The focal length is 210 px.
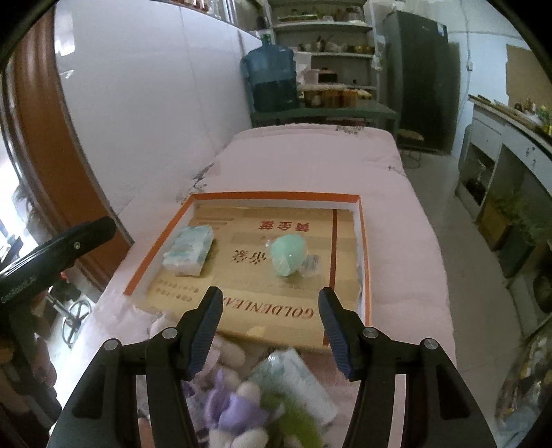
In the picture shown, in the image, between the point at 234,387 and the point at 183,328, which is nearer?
the point at 183,328

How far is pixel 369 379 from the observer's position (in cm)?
5.1

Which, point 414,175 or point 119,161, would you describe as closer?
point 119,161

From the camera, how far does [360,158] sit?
1.534ft

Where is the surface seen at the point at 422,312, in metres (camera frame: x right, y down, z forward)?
(0.173, 0.089, 0.191)

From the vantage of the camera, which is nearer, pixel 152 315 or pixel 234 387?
pixel 234 387

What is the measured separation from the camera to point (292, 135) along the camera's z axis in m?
0.60

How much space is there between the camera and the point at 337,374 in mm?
167

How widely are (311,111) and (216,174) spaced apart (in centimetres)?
75.4

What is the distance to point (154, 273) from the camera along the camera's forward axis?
28.5 cm

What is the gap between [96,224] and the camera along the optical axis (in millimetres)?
117

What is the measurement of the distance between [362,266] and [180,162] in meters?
0.50

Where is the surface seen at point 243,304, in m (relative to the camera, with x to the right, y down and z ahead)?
(-0.033, 0.080, 0.238)

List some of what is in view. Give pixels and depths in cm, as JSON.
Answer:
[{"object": "bed", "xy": [310, 162], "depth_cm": 46.9}, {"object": "tissue pack", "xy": [188, 249], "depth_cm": 27.3}, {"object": "orange-rimmed shallow box", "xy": [364, 242], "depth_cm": 24.2}]

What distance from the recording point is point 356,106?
3.118ft

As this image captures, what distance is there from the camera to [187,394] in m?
0.13

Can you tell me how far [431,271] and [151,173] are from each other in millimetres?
542

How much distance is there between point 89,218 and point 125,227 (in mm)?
86
